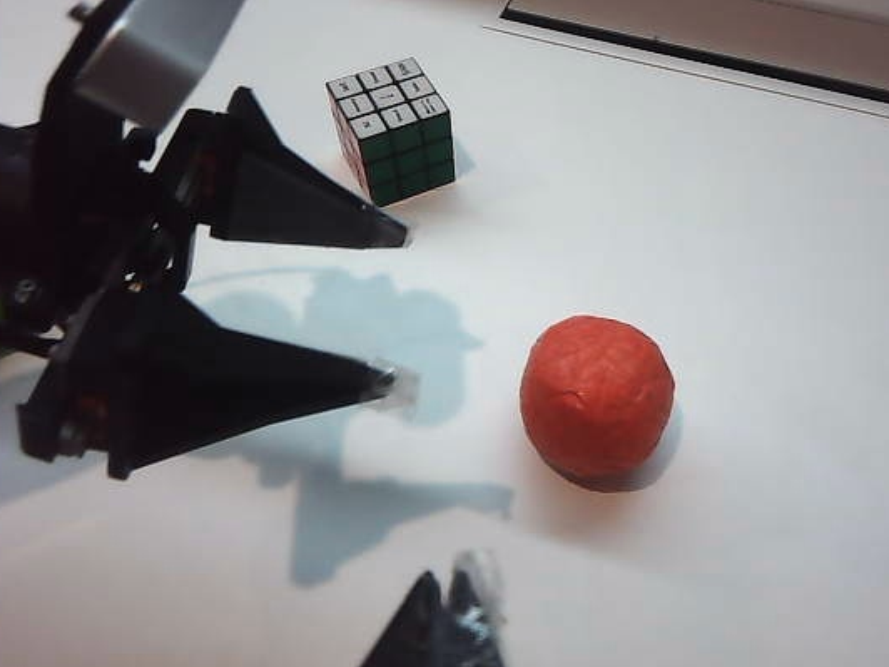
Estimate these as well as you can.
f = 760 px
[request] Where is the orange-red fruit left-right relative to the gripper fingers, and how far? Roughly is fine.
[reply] 38 mm right
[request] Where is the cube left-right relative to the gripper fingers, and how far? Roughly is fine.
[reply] 71 mm left
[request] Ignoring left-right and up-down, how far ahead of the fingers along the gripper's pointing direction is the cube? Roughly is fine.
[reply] 361 mm
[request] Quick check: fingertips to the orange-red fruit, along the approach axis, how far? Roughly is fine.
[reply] 194 mm
